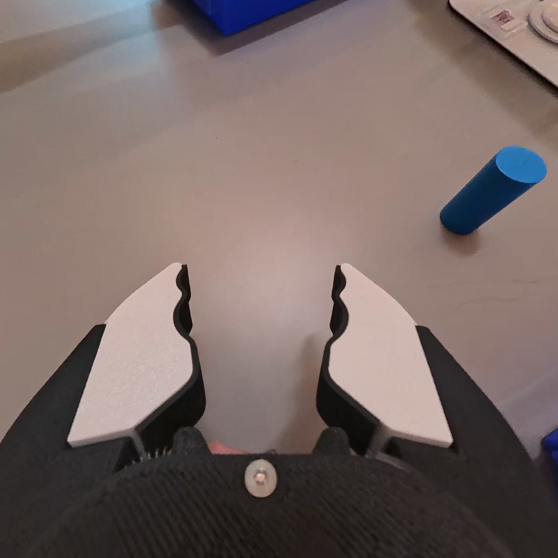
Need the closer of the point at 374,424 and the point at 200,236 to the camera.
the point at 374,424
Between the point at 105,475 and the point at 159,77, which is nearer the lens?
the point at 105,475
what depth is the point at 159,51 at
30.2 cm
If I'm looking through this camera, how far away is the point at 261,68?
29.9 cm
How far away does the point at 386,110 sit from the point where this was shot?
28.4 cm
